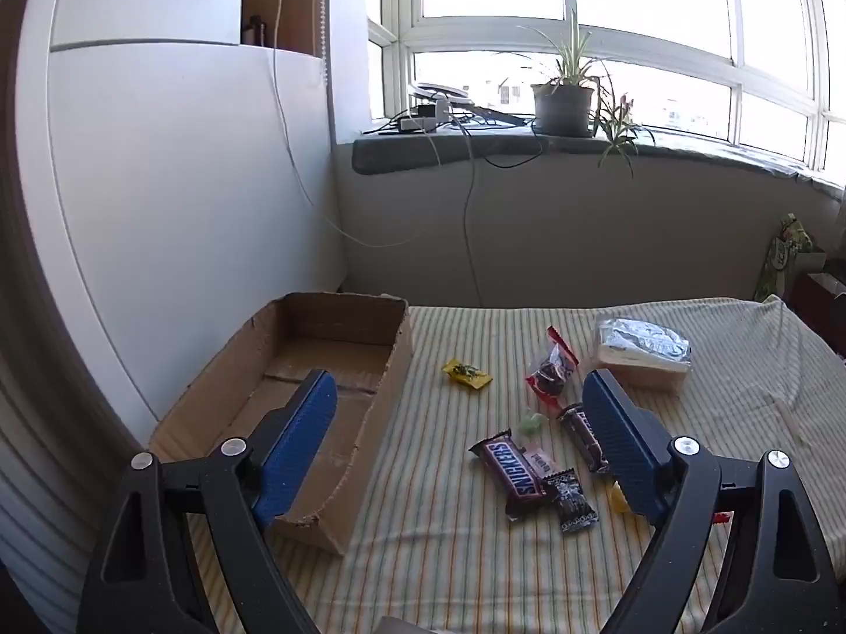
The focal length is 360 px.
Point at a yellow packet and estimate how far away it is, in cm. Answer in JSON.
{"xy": [471, 376], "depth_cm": 34.7}
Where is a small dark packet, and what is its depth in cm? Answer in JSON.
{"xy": [574, 421], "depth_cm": 28.1}
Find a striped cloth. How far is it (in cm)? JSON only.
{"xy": [435, 555], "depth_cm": 18.8}
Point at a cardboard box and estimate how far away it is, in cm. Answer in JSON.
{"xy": [357, 336], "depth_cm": 40.2}
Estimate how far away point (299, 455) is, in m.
0.080
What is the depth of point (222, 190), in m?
0.384
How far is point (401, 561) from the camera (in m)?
0.183
